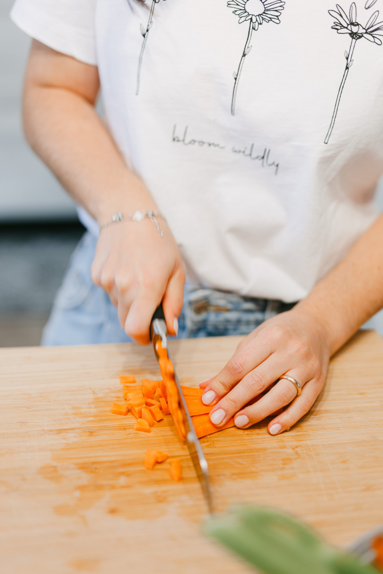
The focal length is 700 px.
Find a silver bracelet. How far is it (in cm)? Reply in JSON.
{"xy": [137, 218], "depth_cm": 68.3}
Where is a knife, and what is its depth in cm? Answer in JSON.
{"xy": [188, 423], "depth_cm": 58.7}
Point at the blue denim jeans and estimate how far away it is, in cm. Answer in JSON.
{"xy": [101, 316], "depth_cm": 86.7}
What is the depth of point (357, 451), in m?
0.605
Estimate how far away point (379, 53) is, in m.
0.647
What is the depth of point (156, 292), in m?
0.642
